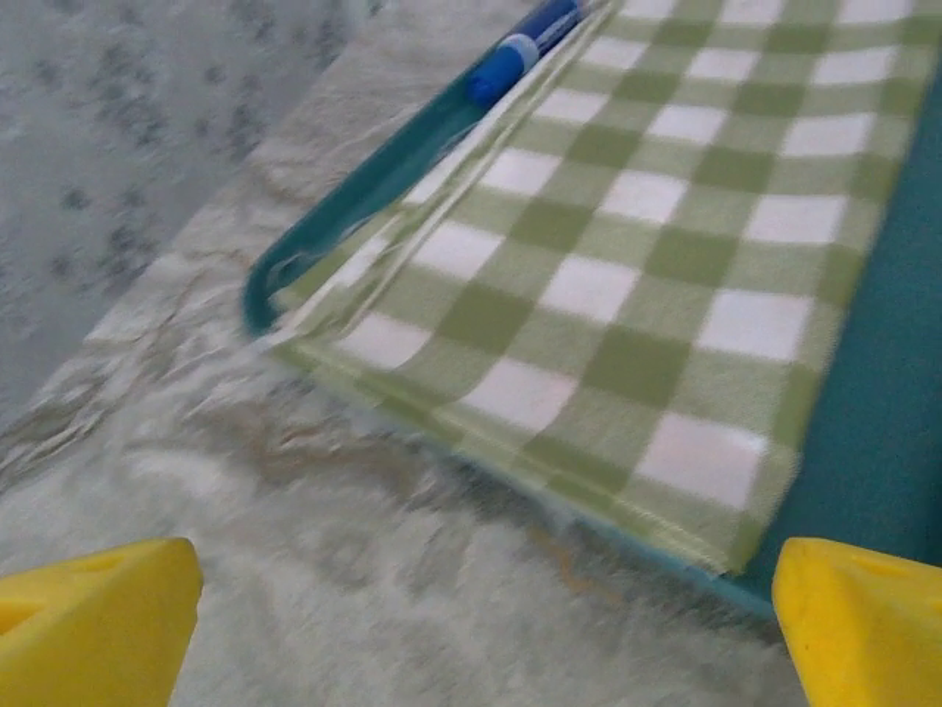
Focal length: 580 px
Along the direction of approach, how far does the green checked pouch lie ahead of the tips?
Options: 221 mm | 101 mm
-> 101 mm
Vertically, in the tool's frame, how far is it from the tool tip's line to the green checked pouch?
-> Up 8 mm
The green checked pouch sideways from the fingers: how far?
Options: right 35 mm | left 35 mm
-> right 35 mm
